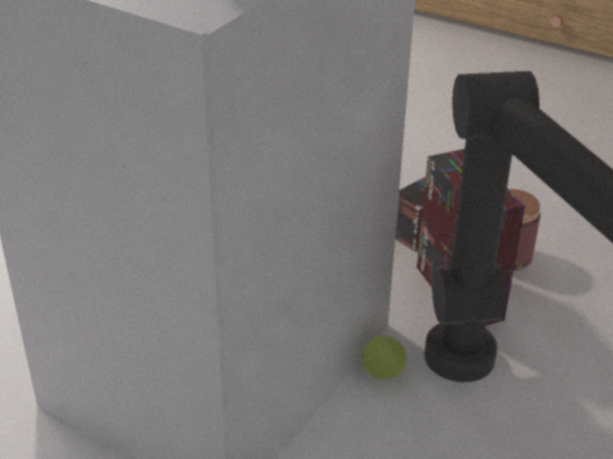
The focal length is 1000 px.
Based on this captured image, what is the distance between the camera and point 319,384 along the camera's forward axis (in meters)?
1.329

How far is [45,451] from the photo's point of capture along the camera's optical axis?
1.292 metres

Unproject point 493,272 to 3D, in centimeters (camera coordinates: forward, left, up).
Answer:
(132.7, -24.8, -5.7)

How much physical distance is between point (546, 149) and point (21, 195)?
22.97 inches

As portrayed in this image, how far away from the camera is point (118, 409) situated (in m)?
1.242

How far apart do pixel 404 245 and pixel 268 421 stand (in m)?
0.519

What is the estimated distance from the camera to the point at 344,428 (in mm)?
1330

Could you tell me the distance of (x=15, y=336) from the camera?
1466 mm

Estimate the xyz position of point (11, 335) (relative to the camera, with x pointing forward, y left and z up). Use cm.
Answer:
(146.8, 43.3, -15.5)

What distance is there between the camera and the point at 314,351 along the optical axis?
1278 millimetres

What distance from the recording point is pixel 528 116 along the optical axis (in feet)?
3.721

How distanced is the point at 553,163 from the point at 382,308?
42.2cm

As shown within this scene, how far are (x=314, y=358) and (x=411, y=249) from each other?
41.4 cm

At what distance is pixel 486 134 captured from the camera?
1.179m

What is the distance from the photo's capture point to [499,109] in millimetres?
1155

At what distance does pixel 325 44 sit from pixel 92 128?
250mm

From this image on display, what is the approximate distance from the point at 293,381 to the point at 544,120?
1.447ft

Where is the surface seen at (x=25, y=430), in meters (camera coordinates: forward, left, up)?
(1.320, 0.371, -0.266)
